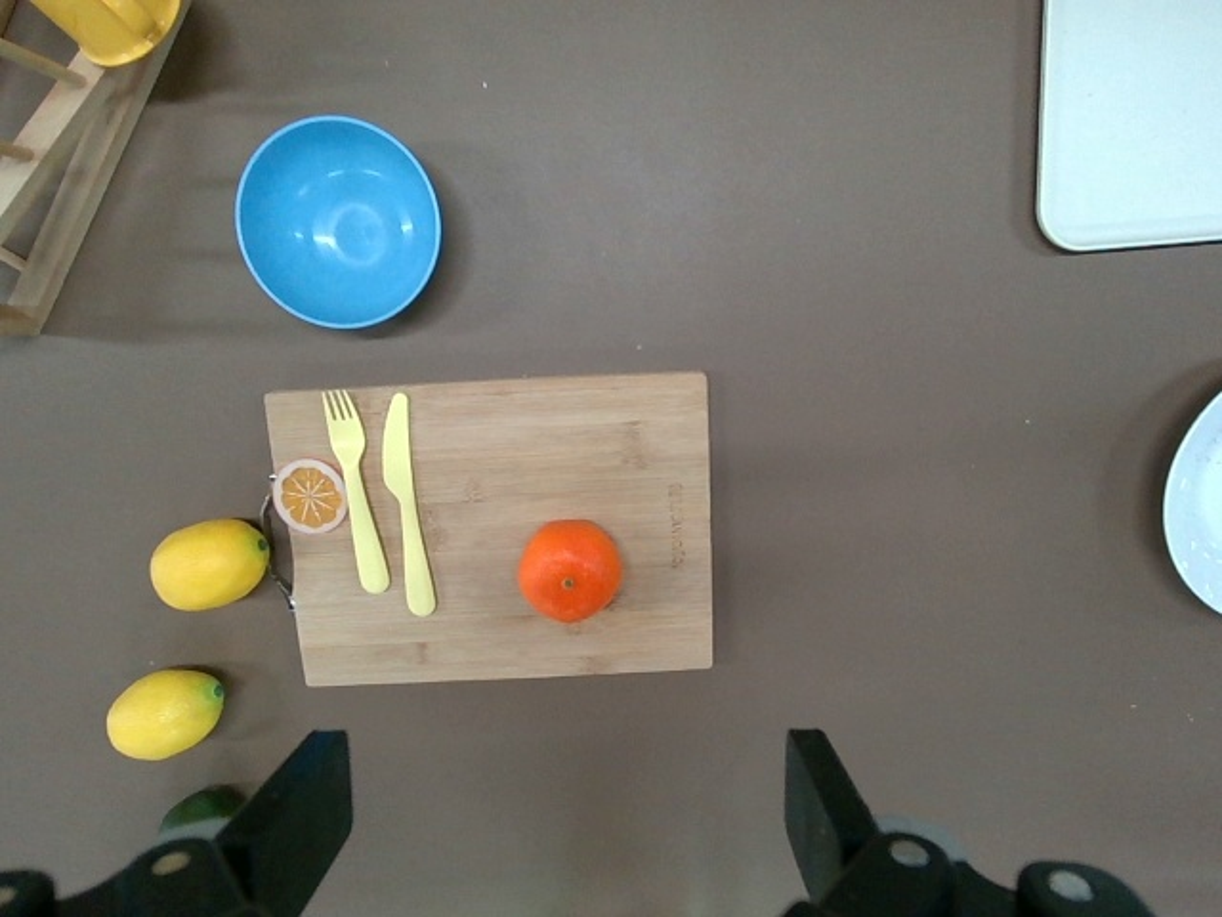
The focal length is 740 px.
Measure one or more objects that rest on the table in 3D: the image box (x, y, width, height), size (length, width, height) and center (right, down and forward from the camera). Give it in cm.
blue bowl: [235, 115, 206, 214]; [13.2, 12.7, 4.9]; [-18.2, -16.0, 51.4] cm
yellow lemon: [149, 520, 120, 91]; [7.4, 5.9, 5.7]; [-29.2, 7.4, 55.3] cm
yellow lemon: [107, 669, 118, 91]; [7.5, 5.8, 5.7]; [-34.1, 19.1, 57.5] cm

